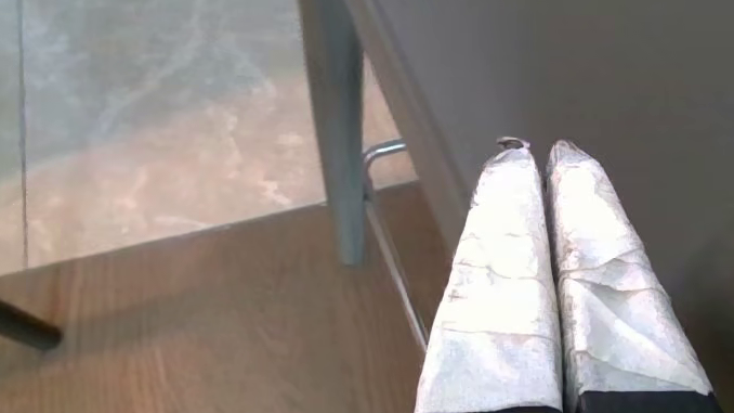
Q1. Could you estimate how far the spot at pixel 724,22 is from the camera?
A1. 23.4 cm

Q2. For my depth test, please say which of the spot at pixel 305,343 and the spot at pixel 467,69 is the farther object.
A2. The spot at pixel 305,343

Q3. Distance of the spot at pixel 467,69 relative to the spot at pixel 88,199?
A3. 76.3 cm

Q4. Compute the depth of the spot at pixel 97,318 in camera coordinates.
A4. 82.7 cm

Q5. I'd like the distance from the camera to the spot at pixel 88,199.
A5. 90.5 cm

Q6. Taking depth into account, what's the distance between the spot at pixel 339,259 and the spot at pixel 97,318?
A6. 27.1 cm

